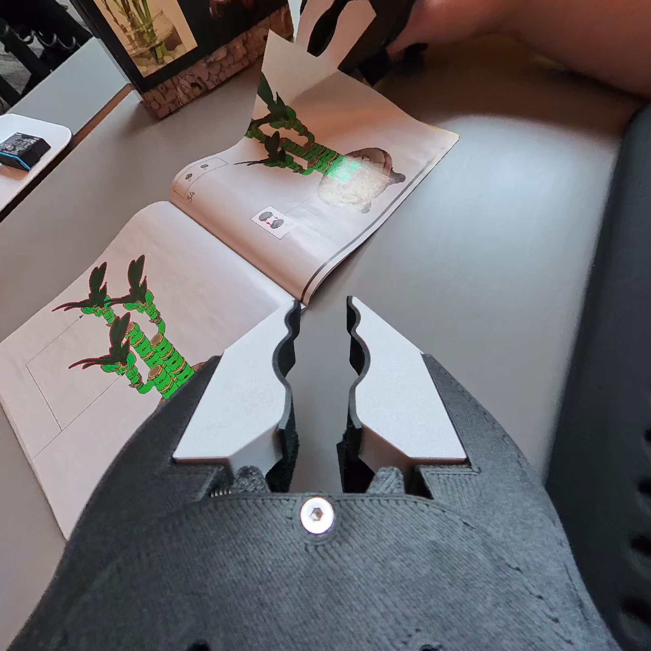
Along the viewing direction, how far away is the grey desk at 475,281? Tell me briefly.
From the lens, the grey desk at 475,281 is about 7 inches away.
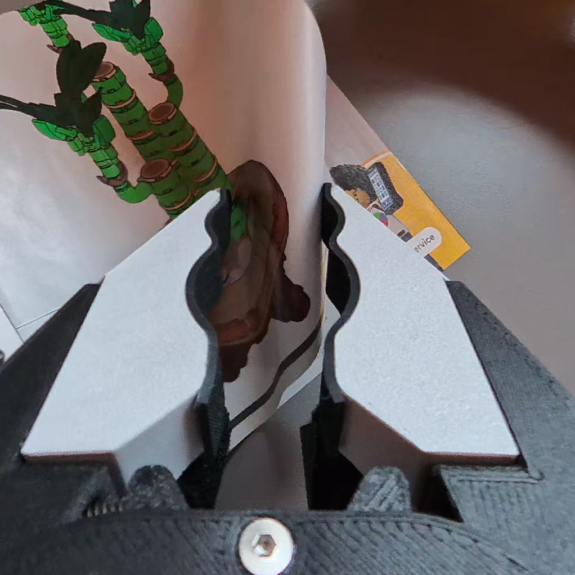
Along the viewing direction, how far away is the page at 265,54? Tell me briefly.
From the lens, the page at 265,54 is about 6 inches away.
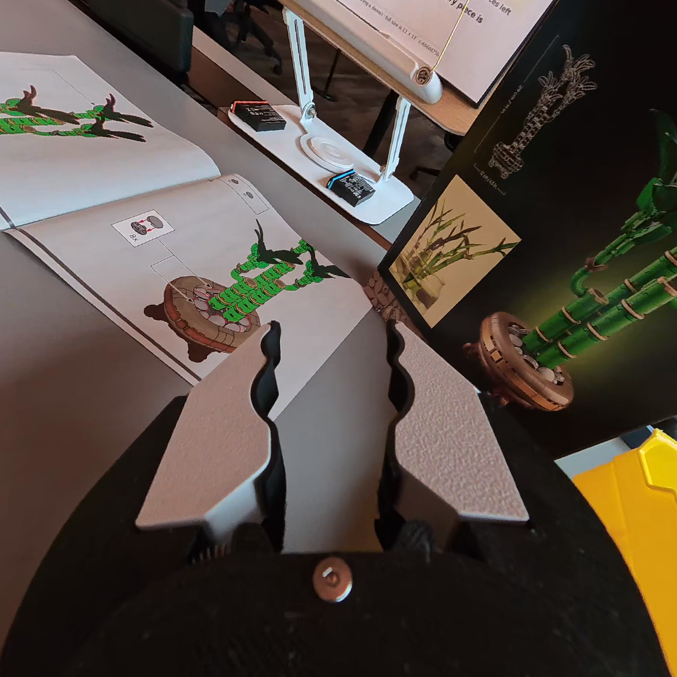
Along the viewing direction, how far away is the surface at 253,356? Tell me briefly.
From the lens, the surface at 253,356 is about 4 inches away.
